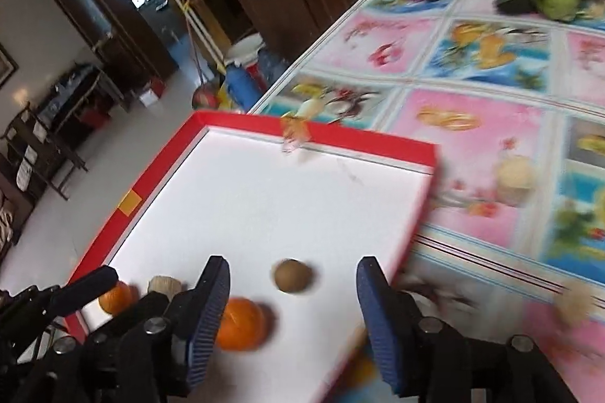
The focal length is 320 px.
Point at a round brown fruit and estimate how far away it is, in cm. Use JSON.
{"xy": [292, 275], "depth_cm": 17.9}
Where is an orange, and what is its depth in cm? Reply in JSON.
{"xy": [242, 330], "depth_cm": 16.0}
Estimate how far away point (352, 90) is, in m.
0.312
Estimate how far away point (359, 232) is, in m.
0.200
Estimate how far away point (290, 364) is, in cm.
16.1
